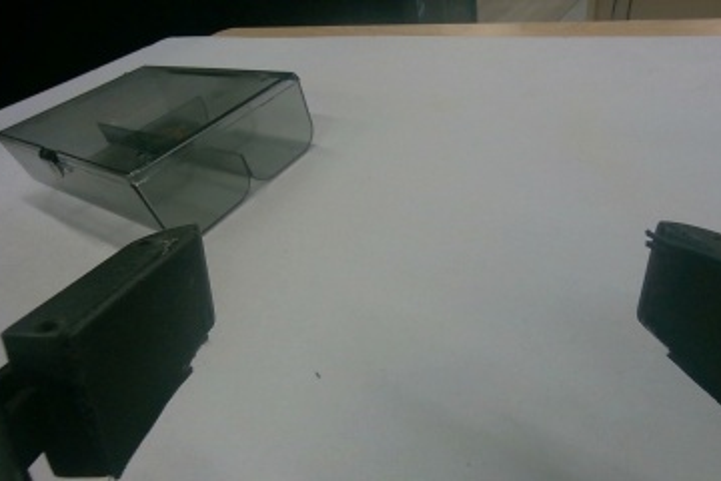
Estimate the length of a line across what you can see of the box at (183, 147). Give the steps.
Real span ≈ 20.4 cm
Opposite edges: (0, 140), (302, 153)
Span in the image = √((302 − 0)² + (153 − 140)²) = 302 px
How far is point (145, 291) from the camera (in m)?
0.068
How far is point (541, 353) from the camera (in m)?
0.150
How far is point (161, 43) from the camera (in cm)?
66.3
